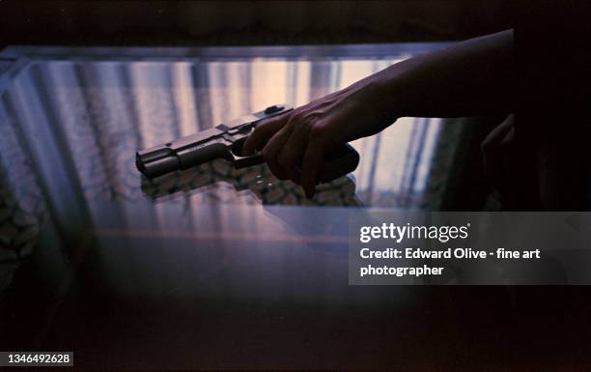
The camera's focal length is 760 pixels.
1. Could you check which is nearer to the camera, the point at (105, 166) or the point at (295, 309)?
The point at (295, 309)
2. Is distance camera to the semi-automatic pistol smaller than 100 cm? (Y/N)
Y
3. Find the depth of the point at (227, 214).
65.0 cm
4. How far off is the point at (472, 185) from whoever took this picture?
66.8 cm
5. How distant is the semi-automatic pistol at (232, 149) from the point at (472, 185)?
21.9 cm
